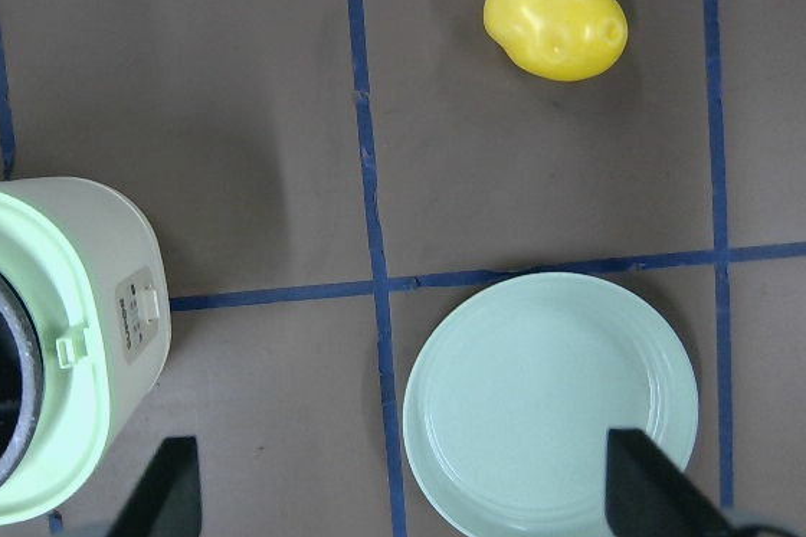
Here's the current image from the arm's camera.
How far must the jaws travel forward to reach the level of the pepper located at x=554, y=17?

25.9 cm.

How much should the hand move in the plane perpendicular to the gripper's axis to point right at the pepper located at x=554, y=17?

Right: 11.3 cm, then up: 14.9 cm.

